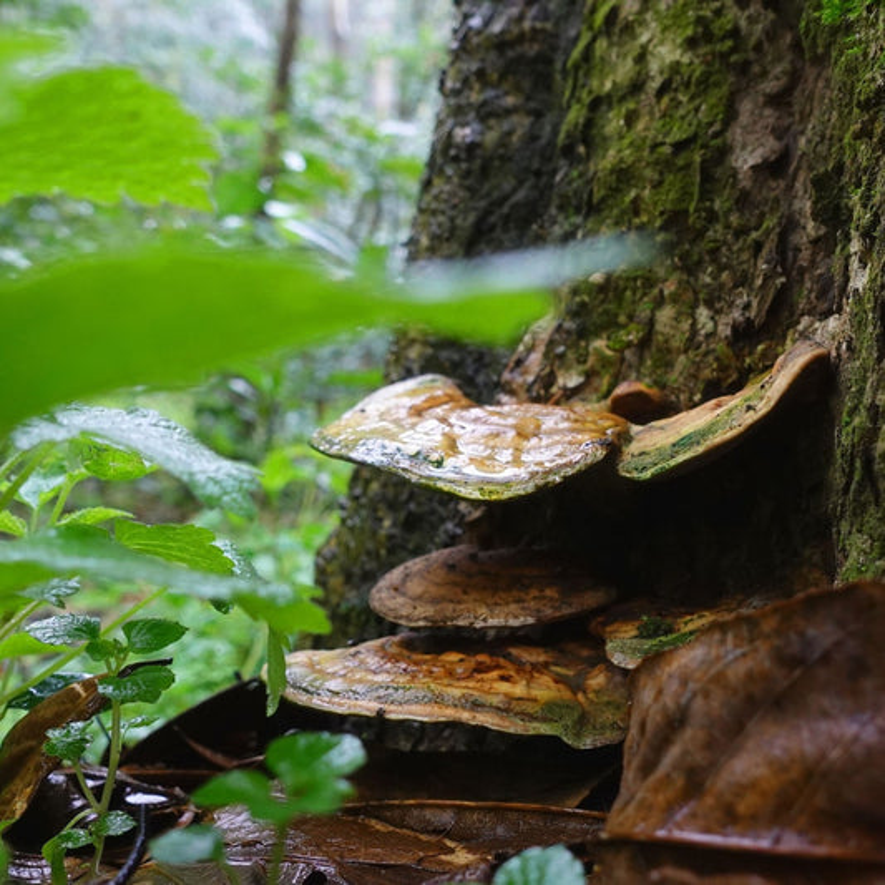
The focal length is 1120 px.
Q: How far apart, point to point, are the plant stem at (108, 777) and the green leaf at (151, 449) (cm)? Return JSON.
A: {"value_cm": 12.4}
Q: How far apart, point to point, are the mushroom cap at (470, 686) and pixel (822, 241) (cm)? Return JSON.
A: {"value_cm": 22.5}
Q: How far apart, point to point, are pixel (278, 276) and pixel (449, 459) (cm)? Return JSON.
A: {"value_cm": 20.2}
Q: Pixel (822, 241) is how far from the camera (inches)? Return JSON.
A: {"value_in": 17.7}
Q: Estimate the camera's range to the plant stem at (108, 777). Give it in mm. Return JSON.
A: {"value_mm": 354}
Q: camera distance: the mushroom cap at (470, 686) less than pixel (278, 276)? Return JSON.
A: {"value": false}
